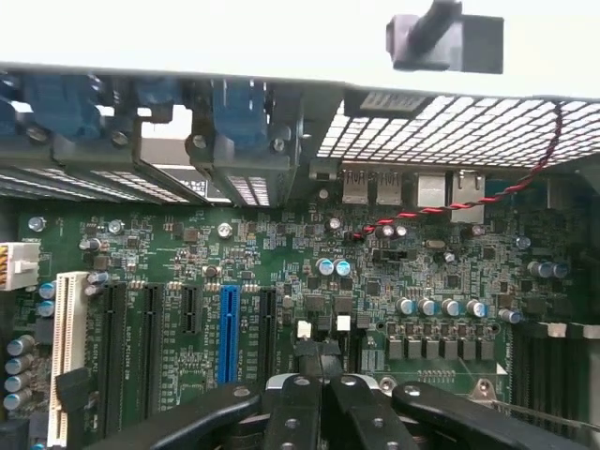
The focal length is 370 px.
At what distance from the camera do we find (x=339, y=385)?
101 mm

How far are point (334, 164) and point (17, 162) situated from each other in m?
0.123

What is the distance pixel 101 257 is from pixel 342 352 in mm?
140

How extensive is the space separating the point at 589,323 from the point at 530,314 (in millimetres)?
38

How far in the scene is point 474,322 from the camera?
0.210 meters

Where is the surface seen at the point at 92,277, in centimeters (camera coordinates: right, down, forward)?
(-10.5, 2.5, 18.7)

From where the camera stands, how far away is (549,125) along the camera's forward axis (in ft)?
0.384

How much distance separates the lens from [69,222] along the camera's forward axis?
7.83 inches

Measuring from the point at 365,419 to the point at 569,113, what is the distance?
10.3 cm

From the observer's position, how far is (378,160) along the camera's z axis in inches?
6.81

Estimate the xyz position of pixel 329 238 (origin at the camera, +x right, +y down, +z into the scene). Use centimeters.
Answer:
(1.7, 0.5, 20.7)

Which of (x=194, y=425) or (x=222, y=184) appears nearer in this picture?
(x=194, y=425)

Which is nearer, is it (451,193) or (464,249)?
(451,193)

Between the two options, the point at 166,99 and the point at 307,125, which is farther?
the point at 307,125

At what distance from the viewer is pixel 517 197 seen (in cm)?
21.3

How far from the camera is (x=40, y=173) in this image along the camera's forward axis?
0.378 feet

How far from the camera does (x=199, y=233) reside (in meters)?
0.203

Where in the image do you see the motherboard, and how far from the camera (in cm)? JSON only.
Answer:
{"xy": [281, 280], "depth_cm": 20.5}
